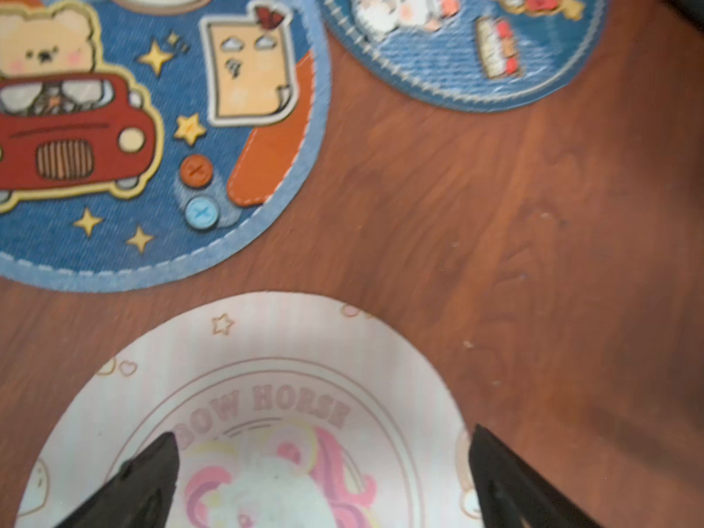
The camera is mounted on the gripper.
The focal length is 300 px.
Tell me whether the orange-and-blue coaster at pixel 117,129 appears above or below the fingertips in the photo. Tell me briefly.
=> In the photo, the orange-and-blue coaster at pixel 117,129 is above the fingertips.
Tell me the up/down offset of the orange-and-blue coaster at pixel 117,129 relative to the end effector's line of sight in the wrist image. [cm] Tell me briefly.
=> Go 8.2 centimeters up.
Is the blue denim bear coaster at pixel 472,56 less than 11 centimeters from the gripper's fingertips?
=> no
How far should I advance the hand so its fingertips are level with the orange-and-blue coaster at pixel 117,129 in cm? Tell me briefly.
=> The orange-and-blue coaster at pixel 117,129 is 7.0 centimeters ahead.
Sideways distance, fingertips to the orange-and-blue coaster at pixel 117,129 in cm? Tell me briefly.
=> Approximately 8.5 centimeters to the left.
